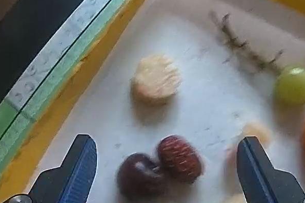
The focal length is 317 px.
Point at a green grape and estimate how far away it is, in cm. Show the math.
Position in the image: (295, 85)
Endpoints: (295, 66), (295, 107)
Size in the image = 107 − 66 = 41 px
Physical size ≈ 2.5 cm
Depth = focal length × physical size / size in the image = 317 × 2.5 / 41 = 19.3 cm
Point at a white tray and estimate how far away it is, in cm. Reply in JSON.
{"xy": [195, 1], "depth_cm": 22.9}
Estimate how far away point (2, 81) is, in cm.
21.0
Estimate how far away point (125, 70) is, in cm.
20.4
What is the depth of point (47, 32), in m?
0.23
